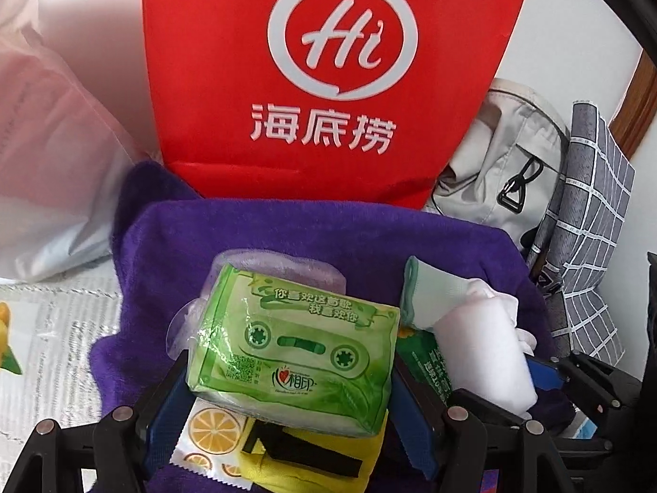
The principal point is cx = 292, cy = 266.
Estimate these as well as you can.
Query: If the camera's axes are x right, y down, z forward, what are the coordinates of the green tissue pack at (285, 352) relative to the camera, in millimetres?
Result: (-2, 25, 98)
Query: Give me the signed offset of the yellow pouch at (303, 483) from the camera along each of the axes x right, y down, z forward, in millimetres.
Result: (6, 97, 113)
